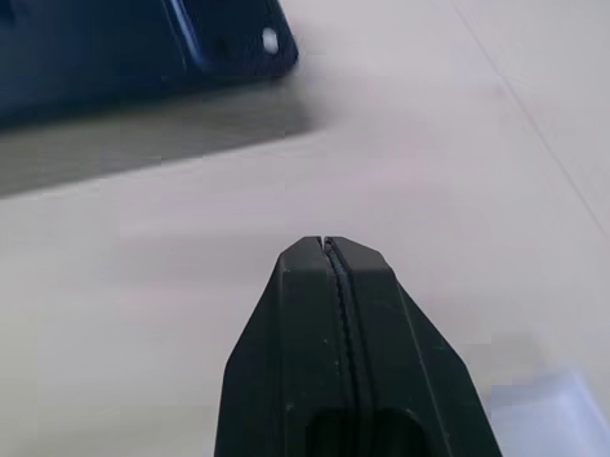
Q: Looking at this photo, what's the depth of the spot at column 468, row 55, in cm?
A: 29 cm
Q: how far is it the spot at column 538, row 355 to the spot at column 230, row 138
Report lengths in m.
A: 0.14 m
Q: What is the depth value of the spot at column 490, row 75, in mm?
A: 287 mm
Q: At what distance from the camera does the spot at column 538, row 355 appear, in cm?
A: 19 cm
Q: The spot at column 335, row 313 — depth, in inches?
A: 3 in
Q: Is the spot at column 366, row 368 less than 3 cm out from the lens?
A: nope
